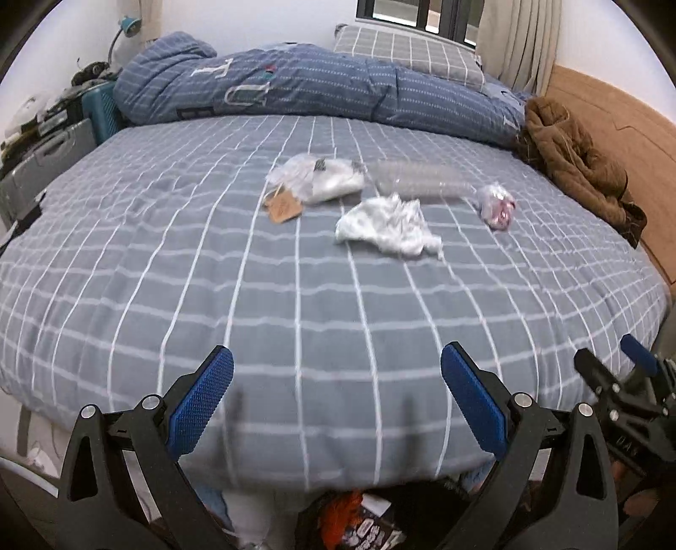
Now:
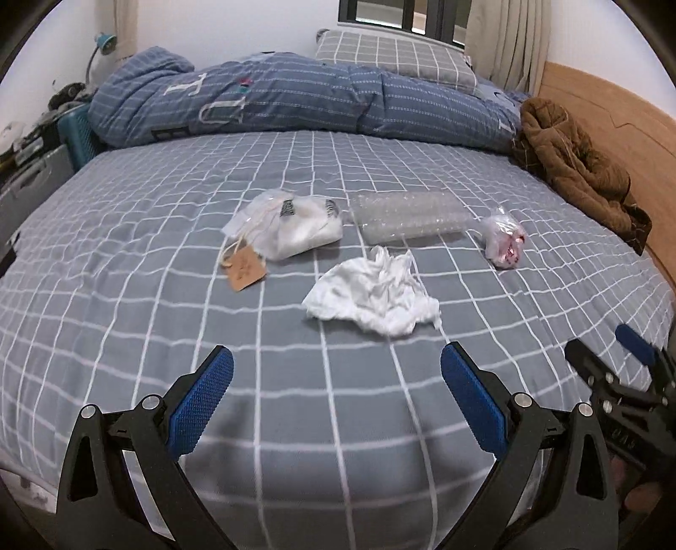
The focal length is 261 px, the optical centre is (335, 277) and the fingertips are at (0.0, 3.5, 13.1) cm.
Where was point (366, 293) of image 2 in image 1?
[385, 221]
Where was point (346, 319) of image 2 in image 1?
[369, 240]
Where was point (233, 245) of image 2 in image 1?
[274, 190]
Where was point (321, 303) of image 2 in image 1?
[349, 227]
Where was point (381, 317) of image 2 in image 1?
[396, 240]
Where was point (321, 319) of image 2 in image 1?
[349, 239]
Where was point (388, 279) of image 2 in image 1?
[401, 214]
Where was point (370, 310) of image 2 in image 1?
[388, 235]
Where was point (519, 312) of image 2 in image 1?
[510, 259]
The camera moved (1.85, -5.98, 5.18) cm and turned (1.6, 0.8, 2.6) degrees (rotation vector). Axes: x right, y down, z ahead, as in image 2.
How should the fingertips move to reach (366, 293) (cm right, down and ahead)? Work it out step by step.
In image 1: (385, 221)
Lens distortion: small
With the camera's turn undone = (385, 221) rotated by (-1.6, -0.8, -2.6) degrees = (379, 227)
Disparity in y = 227 − 293 = -66 px
Pixels from centre = 227 − 277 = -50 px
Depth = (focal length × move down − pixels from centre × move ahead) ÷ disparity = (261 × (-5.98) − (-50) × 5.18) ÷ (-66) = (-1560.78 − (-259)) ÷ (-66) = -1301.78 ÷ (-66) = 19.7 cm
Right of the camera = (x − centre x) × depth ÷ focal length = (366 − 335) × 19.7 ÷ 261 = 2.3 cm
Down from the camera = (y − centre y) × depth ÷ focal length = (293 − 277) × 19.7 ÷ 261 = 1.2 cm
Offset = (right, down, depth) − fingertips = (2.3, 1.2, 19.7) − (0.0, 3.5, 13.1) = (2.3, -2.3, 6.6) cm
Between the fingers? no
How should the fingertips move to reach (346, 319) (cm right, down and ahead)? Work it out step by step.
In image 1: (369, 240)
Lens distortion: small
With the camera's turn undone = (369, 240) rotated by (-1.6, -0.8, -2.6) degrees = (364, 246)
Disparity in y = 246 − 319 = -73 px
Pixels from centre = 246 − 277 = -31 px
Depth = (focal length × move down − pixels from centre × move ahead) ÷ disparity = (261 × (-5.98) − (-31) × 5.18) ÷ (-73) = (-1560.78 − (-160.58)) ÷ (-73) = -1400.2 ÷ (-73) = 19.2 cm
Right of the camera = (x − centre x) × depth ÷ focal length = (346 − 335) × 19.2 ÷ 261 = 0.8 cm
Down from the camera = (y − centre y) × depth ÷ focal length = (319 − 277) × 19.2 ÷ 261 = 3.1 cm
Offset = (right, down, depth) − fingertips = (0.8, 3.1, 19.2) − (0.0, 3.5, 13.1) = (0.8, -0.4, 6.1) cm
Between the fingers? no
